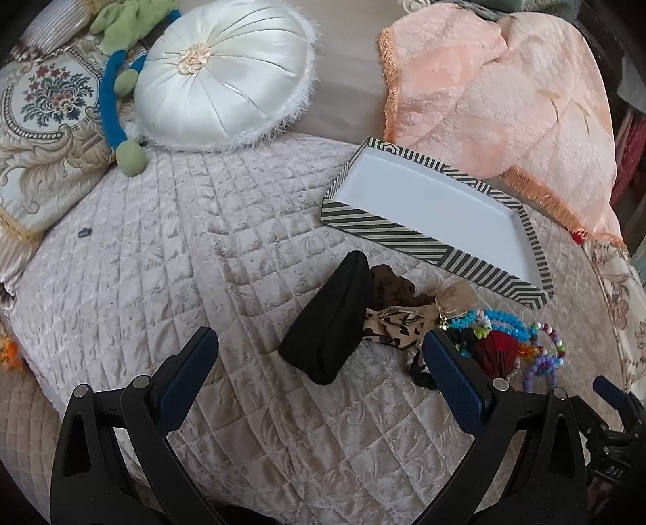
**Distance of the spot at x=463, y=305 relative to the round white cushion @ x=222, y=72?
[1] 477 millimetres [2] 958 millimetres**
[1]

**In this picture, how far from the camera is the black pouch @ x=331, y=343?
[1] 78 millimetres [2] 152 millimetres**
[2]

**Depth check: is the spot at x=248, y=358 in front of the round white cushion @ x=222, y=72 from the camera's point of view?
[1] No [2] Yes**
[2]

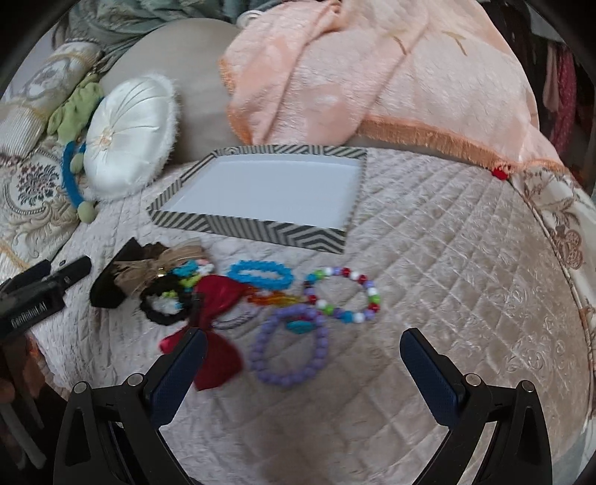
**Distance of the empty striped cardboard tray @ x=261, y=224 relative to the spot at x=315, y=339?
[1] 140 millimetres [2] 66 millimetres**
[1]

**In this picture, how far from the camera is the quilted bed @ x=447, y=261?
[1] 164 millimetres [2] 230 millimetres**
[2]

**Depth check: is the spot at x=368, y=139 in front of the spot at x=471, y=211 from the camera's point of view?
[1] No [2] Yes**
[1]

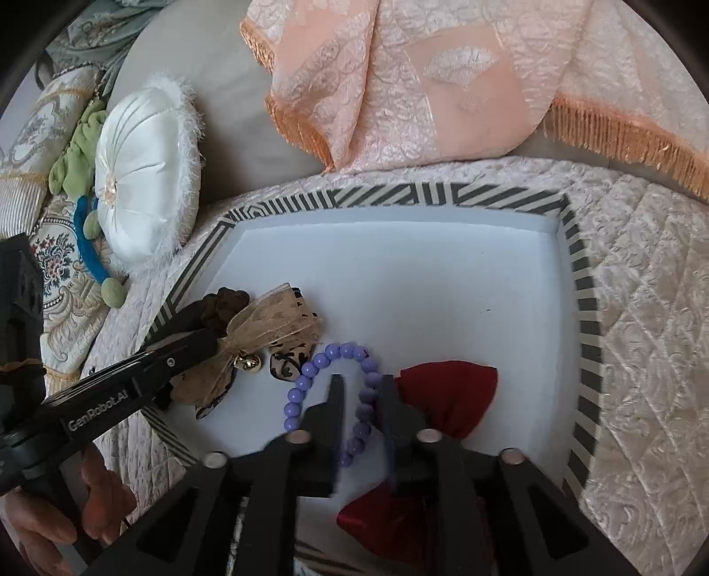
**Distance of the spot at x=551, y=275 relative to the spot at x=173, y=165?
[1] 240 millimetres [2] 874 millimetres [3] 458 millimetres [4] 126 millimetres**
[3]

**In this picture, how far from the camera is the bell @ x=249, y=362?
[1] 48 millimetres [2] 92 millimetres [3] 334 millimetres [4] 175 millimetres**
[4]

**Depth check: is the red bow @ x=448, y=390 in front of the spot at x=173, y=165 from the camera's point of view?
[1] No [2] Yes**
[2]

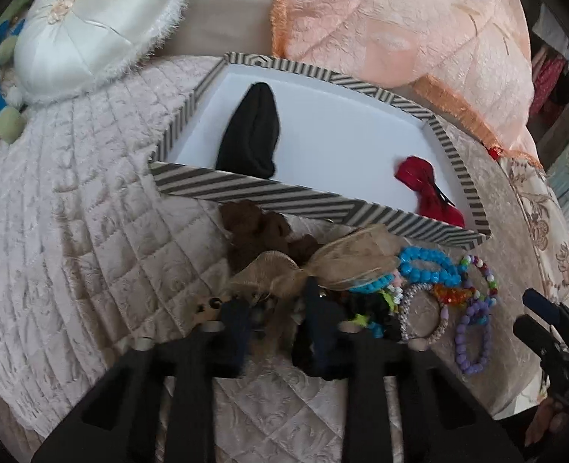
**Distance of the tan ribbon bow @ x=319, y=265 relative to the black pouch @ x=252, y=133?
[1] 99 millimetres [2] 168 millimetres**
[1]

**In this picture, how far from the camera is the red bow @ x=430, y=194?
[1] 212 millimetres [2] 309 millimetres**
[1]

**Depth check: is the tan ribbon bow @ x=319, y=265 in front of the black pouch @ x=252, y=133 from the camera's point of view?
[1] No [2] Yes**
[2]

